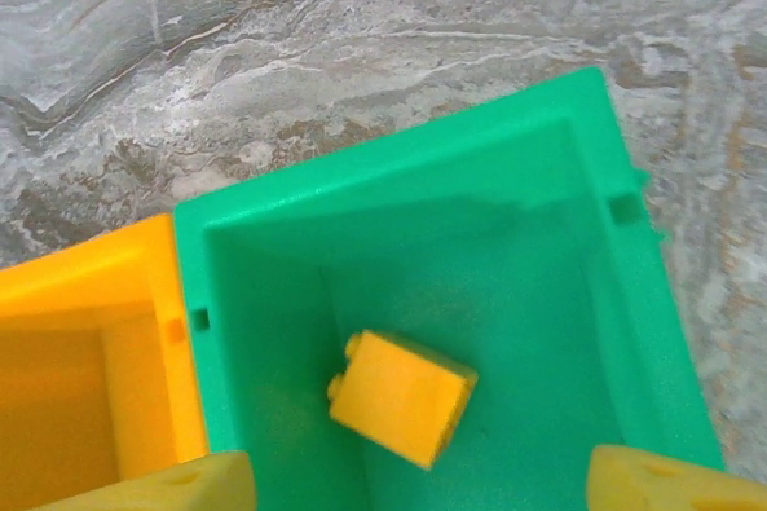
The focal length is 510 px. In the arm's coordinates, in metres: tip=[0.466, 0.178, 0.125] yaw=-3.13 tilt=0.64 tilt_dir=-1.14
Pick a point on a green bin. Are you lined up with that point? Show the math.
Green bin: pixel (543, 295)
Spot straight below the gripper: (499, 411)
Offset right in the image ≈ 0.018 m
Offset up in the image ≈ 0.043 m
Image right, in the arm's axes = (cos(yaw), sin(yaw)) = (cos(-3.13), sin(-3.13)) = (-1.000, -0.012)
Image up, in the arm's axes = (-sin(yaw), cos(yaw)) = (0.012, -1.000)
Move = offset right * image right + offset up * image up = 0.018 * (-1.000, -0.012) + 0.043 * (0.012, -1.000) = (-0.017, -0.043) m
Target = tip + move = (0.466, 0.178) + (-0.017, -0.043) = (0.449, 0.135) m
Distance to move = sqrt((-0.017)^2 + (-0.043)^2) = 0.046 m
Lined up (within 0.02 m)? 0.046 >= 0.02, so no
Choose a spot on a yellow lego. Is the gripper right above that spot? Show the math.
Yellow lego: pixel (401, 396)
Spot straight below the gripper: (499, 411)
Offset right in the image ≈ -0.027 m
Offset up in the image ≈ 0.008 m
Image right, in the arm's axes = (cos(yaw), sin(yaw)) = (cos(-3.13), sin(-3.13)) = (-1.000, -0.012)
Image up, in the arm's axes = (-sin(yaw), cos(yaw)) = (0.012, -1.000)
Move = offset right * image right + offset up * image up = -0.027 * (-1.000, -0.012) + 0.008 * (0.012, -1.000) = (0.027, -0.008) m
Target = tip + move = (0.466, 0.178) + (0.027, -0.008) = (0.493, 0.170) m
Distance to move = sqrt(0.027^2 + (-0.008)^2) = 0.028 m
Lined up (within 0.02 m)? 0.028 >= 0.02, so no
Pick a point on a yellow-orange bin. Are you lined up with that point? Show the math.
Yellow-orange bin: pixel (78, 360)
Spot straight below the gripper: (499, 411)
Offset right in the image ≈ -0.187 m
Offset up in the image ≈ 0.022 m
Image right, in the arm's axes = (cos(yaw), sin(yaw)) = (cos(-3.13), sin(-3.13)) = (-1.000, -0.012)
Image up, in the arm's axes = (-sin(yaw), cos(yaw)) = (0.012, -1.000)
Move = offset right * image right + offset up * image up = -0.187 * (-1.000, -0.012) + 0.022 * (0.012, -1.000) = (0.187, -0.020) m
Target = tip + move = (0.466, 0.178) + (0.187, -0.020) = (0.653, 0.158) m
Distance to move = sqrt(0.187^2 + (-0.020)^2) = 0.188 m
Lined up (within 0.02 m)? 0.188 >= 0.02, so no
